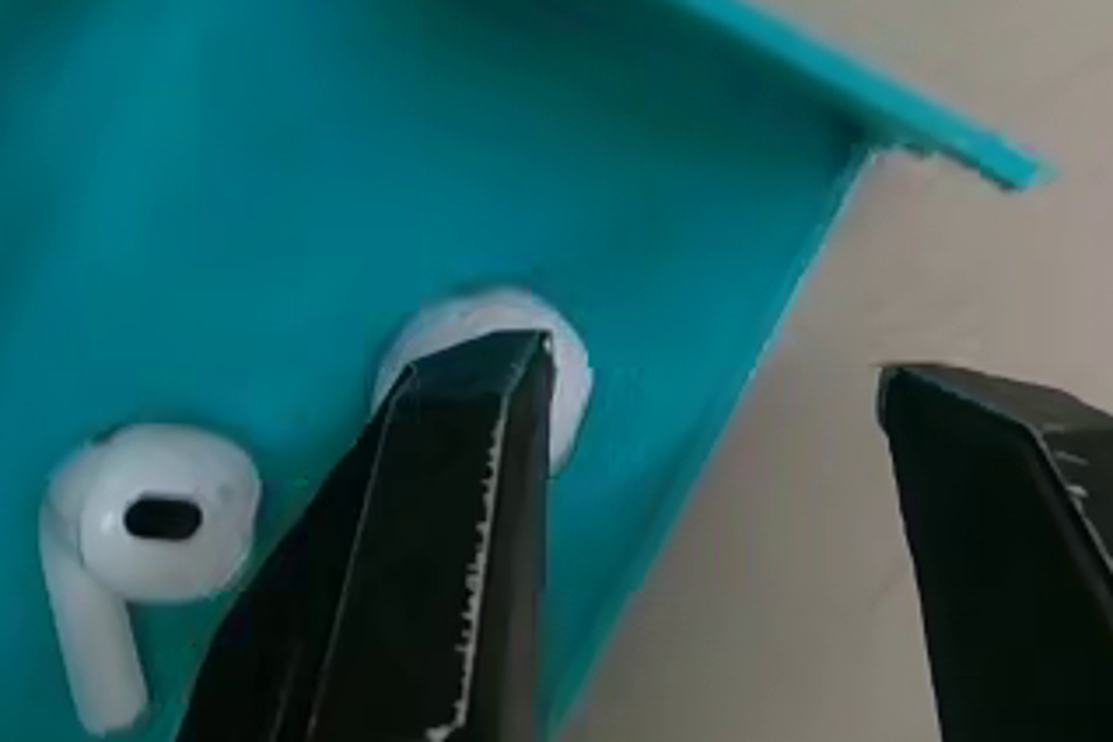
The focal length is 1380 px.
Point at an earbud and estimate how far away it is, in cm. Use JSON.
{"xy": [148, 512], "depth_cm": 11.5}
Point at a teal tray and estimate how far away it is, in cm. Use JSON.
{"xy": [250, 75], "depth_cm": 11.1}
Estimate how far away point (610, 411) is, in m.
0.126
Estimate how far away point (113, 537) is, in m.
0.112
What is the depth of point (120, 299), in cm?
11.5
